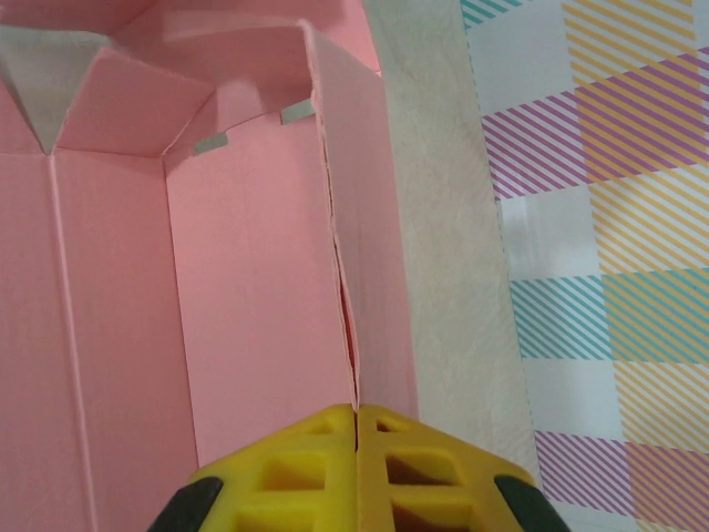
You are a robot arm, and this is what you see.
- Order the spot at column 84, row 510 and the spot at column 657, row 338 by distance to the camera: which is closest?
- the spot at column 84, row 510
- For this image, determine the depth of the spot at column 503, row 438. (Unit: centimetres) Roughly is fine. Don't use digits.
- forty centimetres
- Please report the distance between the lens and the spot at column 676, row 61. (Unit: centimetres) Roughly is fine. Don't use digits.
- thirty-four centimetres
